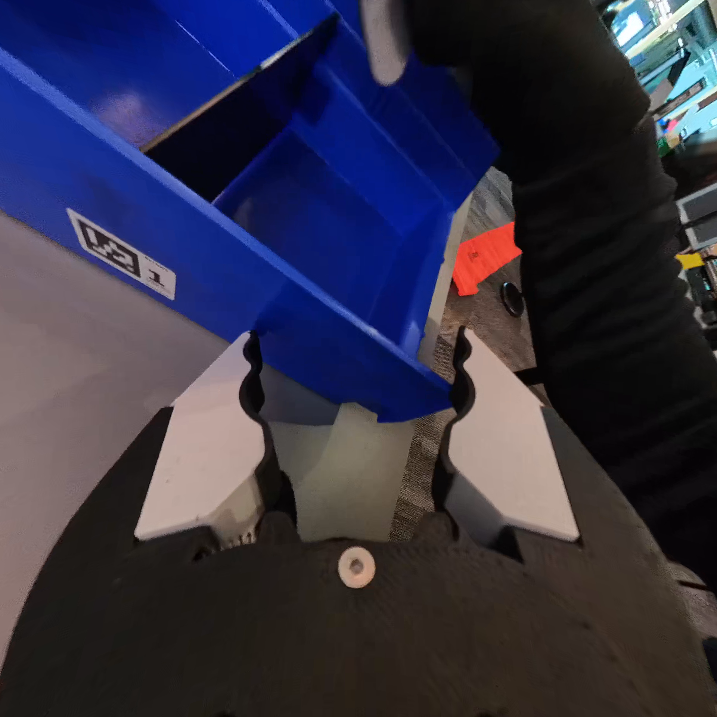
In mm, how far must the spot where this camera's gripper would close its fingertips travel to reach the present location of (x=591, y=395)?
238

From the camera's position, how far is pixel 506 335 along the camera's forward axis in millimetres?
1825

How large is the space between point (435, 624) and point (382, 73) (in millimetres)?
231

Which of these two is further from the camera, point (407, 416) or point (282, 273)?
point (407, 416)

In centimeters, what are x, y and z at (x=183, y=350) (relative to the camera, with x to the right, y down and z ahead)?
(-9.3, -0.4, 16.0)

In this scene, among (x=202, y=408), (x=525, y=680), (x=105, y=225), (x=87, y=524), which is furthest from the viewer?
(x=105, y=225)

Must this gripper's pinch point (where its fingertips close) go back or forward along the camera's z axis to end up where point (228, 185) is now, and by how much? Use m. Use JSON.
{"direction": "forward", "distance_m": 0.044}

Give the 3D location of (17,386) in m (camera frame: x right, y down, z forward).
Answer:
(-0.138, 0.011, 0.121)

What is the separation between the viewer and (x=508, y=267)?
82.99 inches

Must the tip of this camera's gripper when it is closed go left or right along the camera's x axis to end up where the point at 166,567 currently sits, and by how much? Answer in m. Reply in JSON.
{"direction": "left", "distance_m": 0.034}

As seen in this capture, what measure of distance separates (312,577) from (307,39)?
0.790ft

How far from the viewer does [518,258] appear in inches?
88.80

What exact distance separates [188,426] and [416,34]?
0.705 feet

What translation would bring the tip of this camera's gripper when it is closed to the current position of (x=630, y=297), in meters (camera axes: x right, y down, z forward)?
(0.204, -0.030, 0.074)

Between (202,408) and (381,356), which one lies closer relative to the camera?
(202,408)

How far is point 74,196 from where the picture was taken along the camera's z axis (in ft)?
0.33

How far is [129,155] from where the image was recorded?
3.04 inches

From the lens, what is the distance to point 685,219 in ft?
4.50

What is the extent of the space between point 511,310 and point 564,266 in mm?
1882

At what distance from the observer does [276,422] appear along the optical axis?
0.18 m

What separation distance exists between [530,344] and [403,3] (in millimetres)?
2160

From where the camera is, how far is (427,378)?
12.5cm

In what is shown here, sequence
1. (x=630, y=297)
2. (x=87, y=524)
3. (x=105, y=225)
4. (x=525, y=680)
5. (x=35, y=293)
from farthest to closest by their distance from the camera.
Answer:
(x=630, y=297) > (x=35, y=293) > (x=105, y=225) > (x=87, y=524) > (x=525, y=680)

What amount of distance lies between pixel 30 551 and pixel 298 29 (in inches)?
12.46

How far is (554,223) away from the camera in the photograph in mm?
226

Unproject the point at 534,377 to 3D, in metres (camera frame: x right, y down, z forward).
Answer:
(0.255, 0.027, 0.436)

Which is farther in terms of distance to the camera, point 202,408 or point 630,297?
point 630,297
